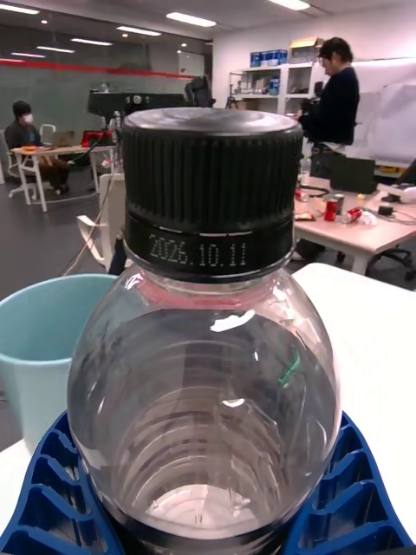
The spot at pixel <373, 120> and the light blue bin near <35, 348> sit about 6.15 metres from each other.
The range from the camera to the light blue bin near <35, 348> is 0.40 metres.
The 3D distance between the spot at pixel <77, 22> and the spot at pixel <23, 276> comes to 5.50 metres.
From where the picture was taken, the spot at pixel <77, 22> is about 5.89 metres away.
